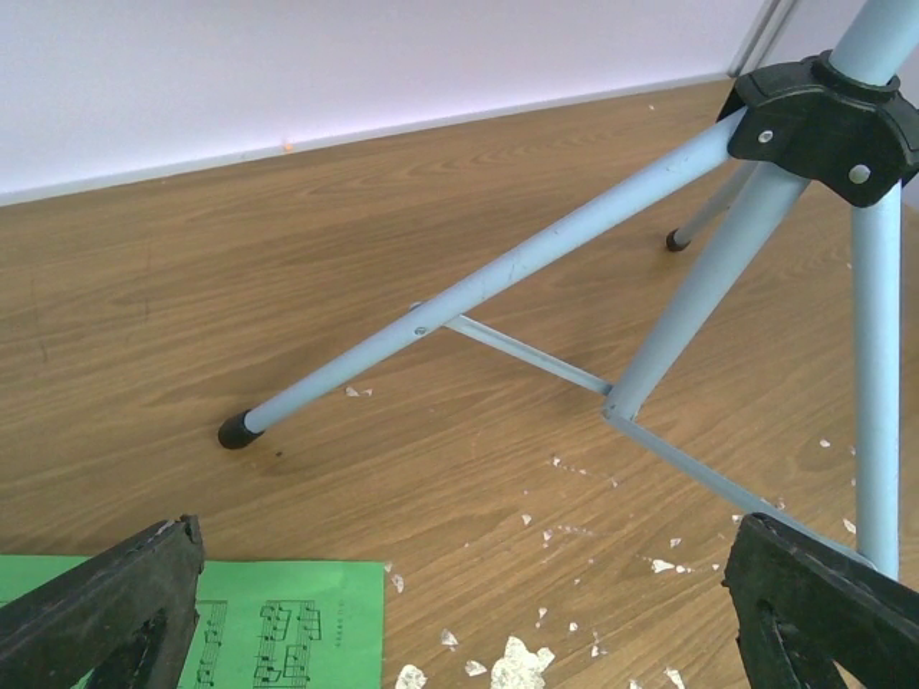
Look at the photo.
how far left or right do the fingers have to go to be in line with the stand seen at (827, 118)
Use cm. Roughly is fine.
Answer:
12 centimetres to the right
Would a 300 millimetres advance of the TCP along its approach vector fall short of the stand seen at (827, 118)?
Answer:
No
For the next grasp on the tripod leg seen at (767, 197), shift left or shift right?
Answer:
Right
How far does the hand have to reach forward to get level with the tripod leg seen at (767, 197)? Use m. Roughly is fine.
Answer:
Approx. 0.15 metres
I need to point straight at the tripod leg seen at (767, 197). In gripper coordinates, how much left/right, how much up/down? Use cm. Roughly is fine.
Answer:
12 centimetres to the right and 3 centimetres up
